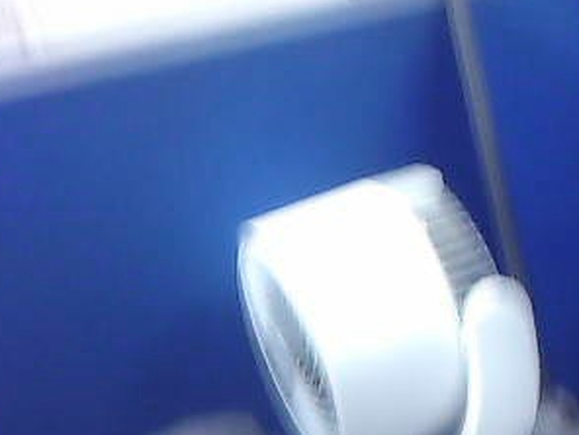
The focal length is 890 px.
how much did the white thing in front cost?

can't tell from a photo

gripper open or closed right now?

Can't tell, no gripper jaws are clearly visible in this shot.

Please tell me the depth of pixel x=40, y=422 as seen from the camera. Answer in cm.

70.6 centimeters

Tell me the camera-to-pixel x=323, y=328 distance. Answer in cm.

55.3 centimeters

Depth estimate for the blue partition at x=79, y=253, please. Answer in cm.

70.4 centimeters

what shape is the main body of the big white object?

roughly cylindrical

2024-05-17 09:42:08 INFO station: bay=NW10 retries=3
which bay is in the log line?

NW10

